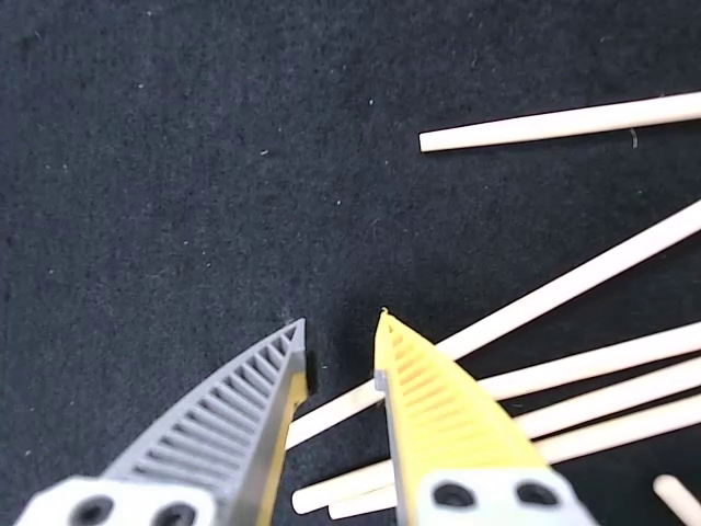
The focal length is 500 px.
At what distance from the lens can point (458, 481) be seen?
0.244ft

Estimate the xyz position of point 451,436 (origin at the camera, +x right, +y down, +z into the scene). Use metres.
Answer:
(0.020, 0.032, 0.088)

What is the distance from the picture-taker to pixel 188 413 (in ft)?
0.304

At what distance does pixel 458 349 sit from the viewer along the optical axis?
0.416ft

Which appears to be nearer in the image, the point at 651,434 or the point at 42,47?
the point at 651,434

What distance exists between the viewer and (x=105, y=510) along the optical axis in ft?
0.231

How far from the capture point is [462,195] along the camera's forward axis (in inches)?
5.03

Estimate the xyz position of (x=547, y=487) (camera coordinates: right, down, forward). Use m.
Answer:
(0.031, 0.034, 0.074)

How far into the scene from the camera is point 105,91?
0.145 m

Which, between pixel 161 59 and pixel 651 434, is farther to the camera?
pixel 161 59

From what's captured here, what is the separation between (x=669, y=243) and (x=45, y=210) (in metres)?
0.168

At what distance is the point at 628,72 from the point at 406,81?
53mm

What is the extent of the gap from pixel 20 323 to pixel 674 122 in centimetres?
18.5

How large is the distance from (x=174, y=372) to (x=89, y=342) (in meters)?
0.028

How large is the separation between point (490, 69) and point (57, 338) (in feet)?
0.464

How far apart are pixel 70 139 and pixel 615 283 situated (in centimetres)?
15.3

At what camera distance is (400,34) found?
0.131m

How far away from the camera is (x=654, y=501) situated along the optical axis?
0.392ft

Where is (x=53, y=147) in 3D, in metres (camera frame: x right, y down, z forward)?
(-0.084, -0.032, 0.147)

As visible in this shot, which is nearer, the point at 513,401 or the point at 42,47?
the point at 513,401

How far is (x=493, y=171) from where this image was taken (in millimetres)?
126
